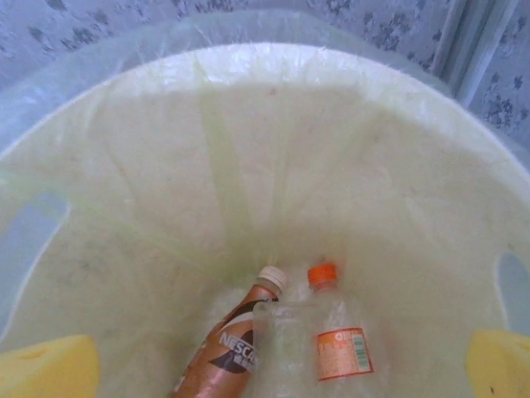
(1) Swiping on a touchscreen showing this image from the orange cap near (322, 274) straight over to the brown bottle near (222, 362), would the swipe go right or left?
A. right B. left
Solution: B
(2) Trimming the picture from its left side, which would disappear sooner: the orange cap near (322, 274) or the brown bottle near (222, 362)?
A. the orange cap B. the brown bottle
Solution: B
